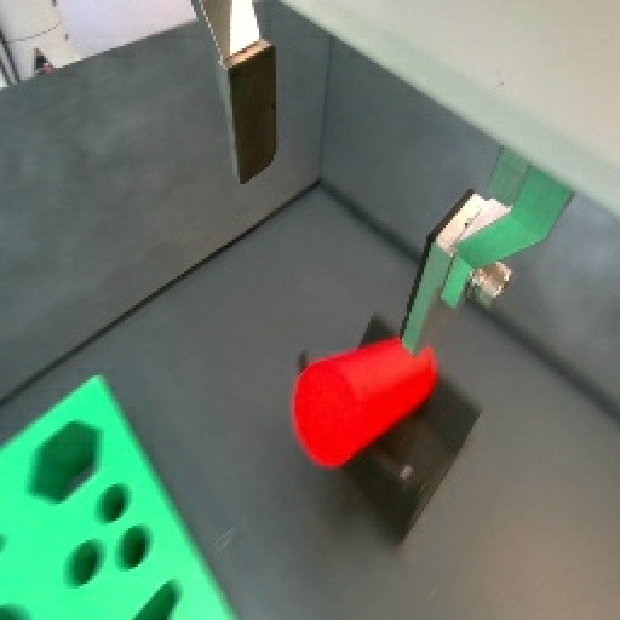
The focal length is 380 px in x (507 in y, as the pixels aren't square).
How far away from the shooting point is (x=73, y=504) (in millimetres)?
273

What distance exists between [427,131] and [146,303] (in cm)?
38.4

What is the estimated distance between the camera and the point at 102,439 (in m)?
0.300

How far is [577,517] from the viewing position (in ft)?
1.033

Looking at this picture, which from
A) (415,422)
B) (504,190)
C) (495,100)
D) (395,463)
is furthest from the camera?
(415,422)

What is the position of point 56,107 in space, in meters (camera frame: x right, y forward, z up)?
(-0.263, 0.402, 0.165)

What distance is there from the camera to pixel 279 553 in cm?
30.3

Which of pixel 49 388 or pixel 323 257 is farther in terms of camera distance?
pixel 323 257

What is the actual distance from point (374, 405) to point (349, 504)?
0.378 feet

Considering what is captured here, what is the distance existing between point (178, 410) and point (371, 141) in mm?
365

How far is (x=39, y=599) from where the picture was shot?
0.792ft

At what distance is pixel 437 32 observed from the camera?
0.070 m

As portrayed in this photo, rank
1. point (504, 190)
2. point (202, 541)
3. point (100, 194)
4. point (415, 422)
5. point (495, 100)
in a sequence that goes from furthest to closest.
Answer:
1. point (100, 194)
2. point (415, 422)
3. point (202, 541)
4. point (504, 190)
5. point (495, 100)

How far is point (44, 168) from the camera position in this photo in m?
0.395

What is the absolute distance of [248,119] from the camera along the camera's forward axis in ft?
0.466

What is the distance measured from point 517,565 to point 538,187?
11.66 inches

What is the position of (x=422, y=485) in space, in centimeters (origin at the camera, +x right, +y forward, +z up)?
(8.2, 25.8, -8.9)

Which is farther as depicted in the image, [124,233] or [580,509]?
[124,233]

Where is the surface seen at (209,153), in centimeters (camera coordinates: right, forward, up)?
(-11.9, 48.2, 15.2)

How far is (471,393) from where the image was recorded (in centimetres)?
38.0

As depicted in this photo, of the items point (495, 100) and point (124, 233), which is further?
point (124, 233)

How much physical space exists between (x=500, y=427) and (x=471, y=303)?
0.408ft

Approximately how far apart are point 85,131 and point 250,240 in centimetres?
20.9
